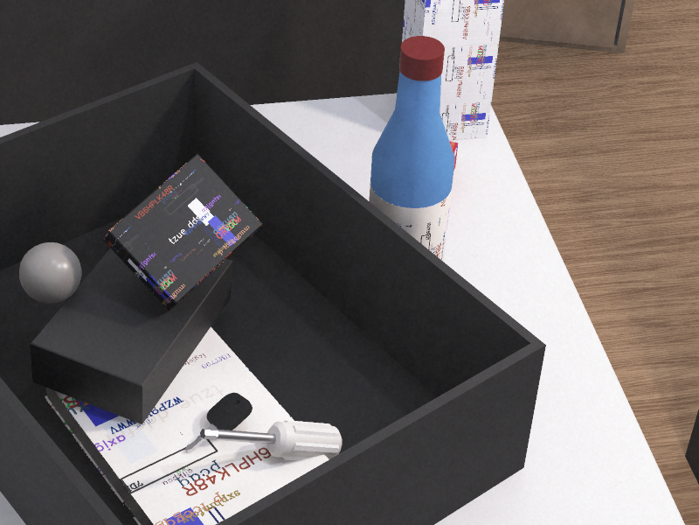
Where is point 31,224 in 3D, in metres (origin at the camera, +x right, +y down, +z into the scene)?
(-0.249, -0.030, 1.123)

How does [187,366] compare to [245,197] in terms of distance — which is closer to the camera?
[187,366]

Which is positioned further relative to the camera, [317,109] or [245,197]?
[317,109]

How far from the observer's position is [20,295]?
1109 mm

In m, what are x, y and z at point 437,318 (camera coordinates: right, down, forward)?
(0.061, 0.039, 1.001)

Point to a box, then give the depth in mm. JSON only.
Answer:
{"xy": [183, 232], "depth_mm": 993}

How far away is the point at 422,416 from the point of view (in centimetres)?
87.1

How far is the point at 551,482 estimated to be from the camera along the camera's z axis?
99.2 centimetres

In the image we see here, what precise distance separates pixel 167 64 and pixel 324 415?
0.559 metres

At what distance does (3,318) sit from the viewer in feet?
3.572

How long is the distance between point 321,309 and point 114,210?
19.8 cm

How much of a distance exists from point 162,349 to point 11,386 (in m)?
0.133

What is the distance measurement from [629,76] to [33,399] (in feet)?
5.414

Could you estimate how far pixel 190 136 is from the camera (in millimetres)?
1182

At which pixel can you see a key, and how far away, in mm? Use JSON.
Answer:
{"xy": [225, 416], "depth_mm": 969}

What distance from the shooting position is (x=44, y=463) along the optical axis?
0.852 meters

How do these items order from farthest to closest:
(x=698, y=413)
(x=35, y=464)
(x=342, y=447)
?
(x=698, y=413) → (x=342, y=447) → (x=35, y=464)

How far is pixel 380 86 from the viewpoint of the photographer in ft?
5.017

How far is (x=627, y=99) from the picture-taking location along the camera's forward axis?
2.407 m
